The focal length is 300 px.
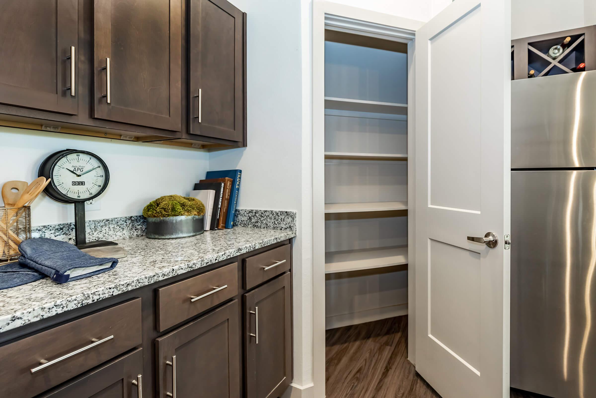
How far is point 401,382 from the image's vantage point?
70.4 inches

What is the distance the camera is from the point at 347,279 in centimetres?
251

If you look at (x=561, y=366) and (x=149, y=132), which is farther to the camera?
(x=561, y=366)

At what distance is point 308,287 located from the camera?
64.4 inches

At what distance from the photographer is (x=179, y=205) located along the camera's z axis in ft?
4.81

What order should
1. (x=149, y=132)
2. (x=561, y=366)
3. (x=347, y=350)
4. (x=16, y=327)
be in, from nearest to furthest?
(x=16, y=327) < (x=149, y=132) < (x=561, y=366) < (x=347, y=350)

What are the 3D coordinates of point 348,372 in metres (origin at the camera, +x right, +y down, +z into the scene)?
(0.31, 1.08, 1.89)

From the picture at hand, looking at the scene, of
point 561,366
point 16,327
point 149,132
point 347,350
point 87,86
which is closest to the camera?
point 16,327

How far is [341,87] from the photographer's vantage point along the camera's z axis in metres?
2.41

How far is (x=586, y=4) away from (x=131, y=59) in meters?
2.81

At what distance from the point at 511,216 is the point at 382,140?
1.15m

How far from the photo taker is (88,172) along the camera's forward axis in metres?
1.27

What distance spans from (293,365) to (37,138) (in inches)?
61.8

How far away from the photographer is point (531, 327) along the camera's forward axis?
1584 millimetres

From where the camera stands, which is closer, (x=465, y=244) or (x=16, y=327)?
(x=16, y=327)

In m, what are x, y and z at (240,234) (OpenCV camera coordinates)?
(-0.29, 0.18, 1.53)

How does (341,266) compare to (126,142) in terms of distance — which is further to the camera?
(341,266)

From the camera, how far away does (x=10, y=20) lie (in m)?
0.88

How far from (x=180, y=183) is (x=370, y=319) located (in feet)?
6.19

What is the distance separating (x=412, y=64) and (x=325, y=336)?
197 cm

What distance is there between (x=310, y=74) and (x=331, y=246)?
1344mm

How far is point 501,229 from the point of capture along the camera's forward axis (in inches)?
49.3

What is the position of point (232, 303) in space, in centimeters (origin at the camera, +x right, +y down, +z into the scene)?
(-26, 41, 119)
